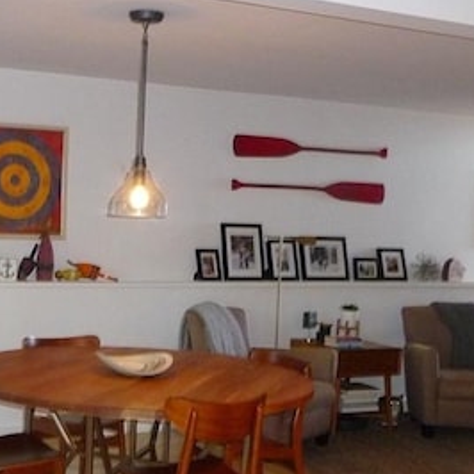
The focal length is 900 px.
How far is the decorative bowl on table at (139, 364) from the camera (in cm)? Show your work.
Opposite edges: (98, 357), (173, 357)
Actual size ≈ 30.9 cm
Apparent size = 173 - 98 = 75 px
Distance from the camera = focal length × actual size / apparent size = 900 × 30.9 / 75 = 370.8 cm
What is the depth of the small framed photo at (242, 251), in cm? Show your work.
Opposite edges: (242, 223), (242, 280)
Actual size ≈ 39.3 cm
Apparent size = 280 - 223 = 57 px
Distance from the camera = focal length × actual size / apparent size = 900 × 39.3 / 57 = 620.5 cm
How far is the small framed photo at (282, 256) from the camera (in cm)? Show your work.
Opposite edges: (284, 239), (284, 279)
Actual size ≈ 29.0 cm
Apparent size = 279 - 239 = 40 px
Distance from the camera = focal length × actual size / apparent size = 900 × 29.0 / 40 = 652.5 cm
